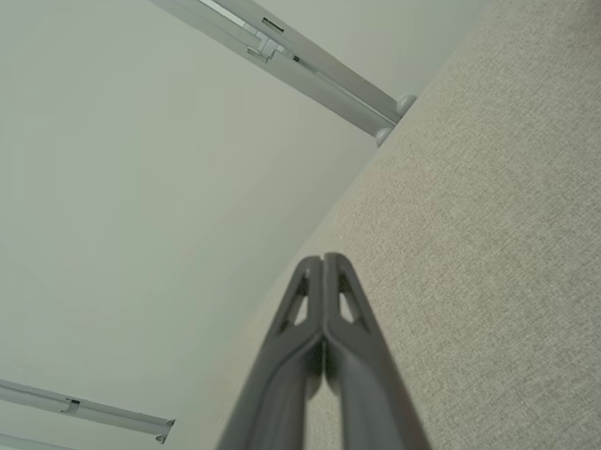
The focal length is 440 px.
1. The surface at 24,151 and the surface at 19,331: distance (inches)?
14.0 inches
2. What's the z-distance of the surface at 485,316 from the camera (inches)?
9.3 inches
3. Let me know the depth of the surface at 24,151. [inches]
24.1 inches
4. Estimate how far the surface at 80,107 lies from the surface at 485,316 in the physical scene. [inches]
22.6 inches
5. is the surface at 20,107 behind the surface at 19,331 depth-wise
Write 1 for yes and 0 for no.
0
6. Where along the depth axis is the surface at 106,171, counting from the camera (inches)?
25.4 inches
